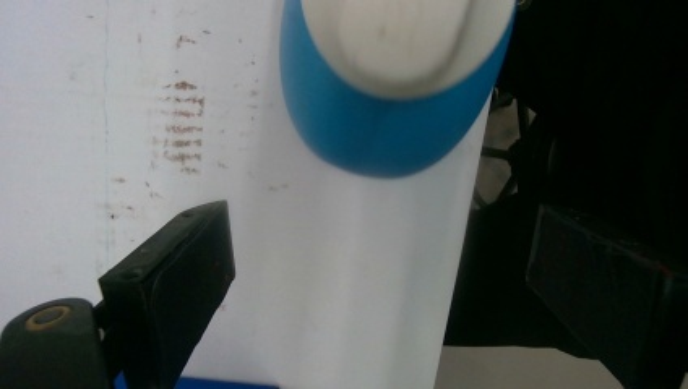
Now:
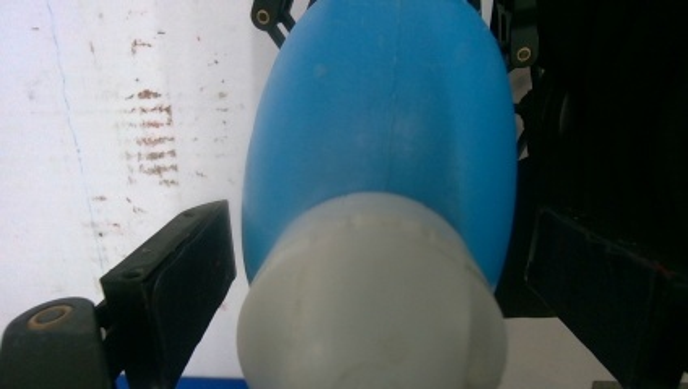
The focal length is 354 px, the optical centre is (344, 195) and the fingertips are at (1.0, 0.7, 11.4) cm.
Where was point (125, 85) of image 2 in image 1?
[165, 75]
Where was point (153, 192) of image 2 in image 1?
[173, 178]
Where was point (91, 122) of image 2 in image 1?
[125, 106]
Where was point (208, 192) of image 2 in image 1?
[227, 183]
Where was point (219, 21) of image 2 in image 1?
[262, 27]
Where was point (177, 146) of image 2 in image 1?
[204, 136]
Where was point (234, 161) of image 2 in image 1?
[256, 155]
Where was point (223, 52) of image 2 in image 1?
[260, 55]
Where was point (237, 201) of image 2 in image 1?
[254, 195]
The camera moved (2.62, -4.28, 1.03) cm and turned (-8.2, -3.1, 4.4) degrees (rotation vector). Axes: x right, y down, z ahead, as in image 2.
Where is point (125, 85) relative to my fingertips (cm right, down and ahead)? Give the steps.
Match in image 1: (165, 75)
Lens distortion: small
Corrected for the turn = (165, 75) rotated by (8.2, 3.1, -4.4) degrees = (168, 34)
Parallax in y = 34 - 85 = -51 px
Pixels from centre = 34 - 195 = -161 px
Depth = (focal length * move down - pixels from centre * move ahead) / parallax = (354 * (-4.28) - (-161) * 1.03) / (-51) = (-1515.12 - (-165.83)) / (-51) = -1349.29 / (-51) = 26.5 cm
Right of the camera ~ -16.6 cm
Down from the camera ~ -8.4 cm
From the fingertips = (right, down, depth) - fingertips = (-16.6, -8.4, 26.5) - (1.0, 0.7, 11.4) = (-17.6, -9.1, 15.1) cm
Would closing now pinch that exact spot? no
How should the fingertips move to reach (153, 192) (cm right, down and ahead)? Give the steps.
Match in image 1: (173, 178)
Lens distortion: small
Corrected for the turn = (173, 178) rotated by (8.2, 3.1, -4.4) degrees = (191, 140)
Parallax in y = 140 - 192 = -52 px
Pixels from centre = 140 - 195 = -55 px
Depth = (focal length * move down - pixels from centre * move ahead) / parallax = (354 * (-4.28) - (-55) * 1.03) / (-52) = (-1515.12 - (-56.65)) / (-52) = -1458.47 / (-52) = 28.0 cm
Right of the camera ~ -15.2 cm
Down from the camera ~ -0.3 cm
From the fingertips = (right, down, depth) - fingertips = (-15.2, -0.3, 28.0) - (1.0, 0.7, 11.4) = (-16.2, -1.0, 16.6) cm
Would closing now pinch that exact spot? no
